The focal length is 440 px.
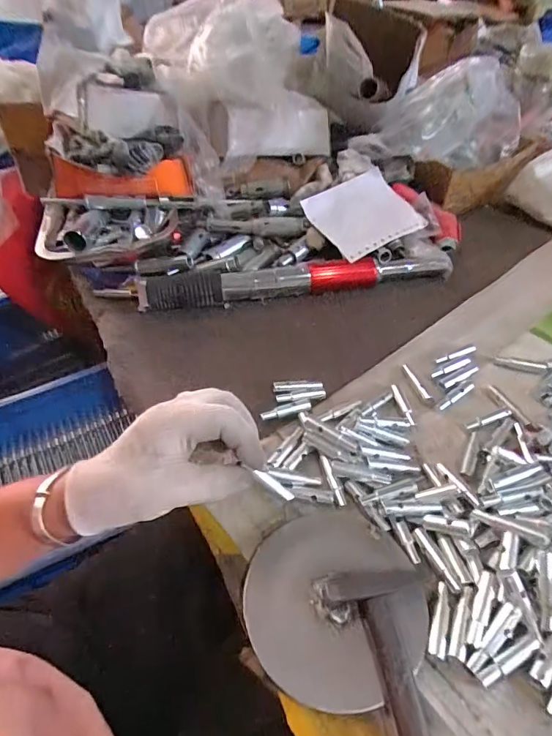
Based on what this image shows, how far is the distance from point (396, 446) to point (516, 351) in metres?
0.214

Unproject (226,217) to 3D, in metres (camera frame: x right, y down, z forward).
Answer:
(-0.070, -0.212, 0.618)

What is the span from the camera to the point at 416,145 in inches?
23.05

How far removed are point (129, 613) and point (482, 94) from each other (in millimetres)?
736

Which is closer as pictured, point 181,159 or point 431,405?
point 431,405

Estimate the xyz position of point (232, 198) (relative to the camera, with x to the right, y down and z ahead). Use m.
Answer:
(-0.063, -0.244, 0.634)

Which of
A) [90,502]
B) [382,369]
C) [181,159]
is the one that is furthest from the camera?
[181,159]

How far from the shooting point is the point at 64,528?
0.302 m

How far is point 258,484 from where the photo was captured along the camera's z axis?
1.064ft

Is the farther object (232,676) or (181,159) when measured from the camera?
(181,159)

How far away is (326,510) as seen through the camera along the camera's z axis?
0.365 m

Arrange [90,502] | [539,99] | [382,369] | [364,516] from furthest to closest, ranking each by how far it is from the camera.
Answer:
[539,99], [382,369], [364,516], [90,502]

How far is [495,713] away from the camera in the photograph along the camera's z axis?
0.277 metres

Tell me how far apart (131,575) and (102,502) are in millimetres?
241

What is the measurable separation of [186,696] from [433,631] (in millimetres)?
263

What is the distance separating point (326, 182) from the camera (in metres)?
0.640

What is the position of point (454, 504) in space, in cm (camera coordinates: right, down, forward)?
(14.5, 11.1, 35.7)

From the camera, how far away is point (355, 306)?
59.3 cm

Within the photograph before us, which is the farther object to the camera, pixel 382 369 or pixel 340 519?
pixel 382 369

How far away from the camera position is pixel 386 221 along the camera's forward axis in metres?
0.594

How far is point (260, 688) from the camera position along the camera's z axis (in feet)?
1.385

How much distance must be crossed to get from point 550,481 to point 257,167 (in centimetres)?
50.6

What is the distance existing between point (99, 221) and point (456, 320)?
0.482m
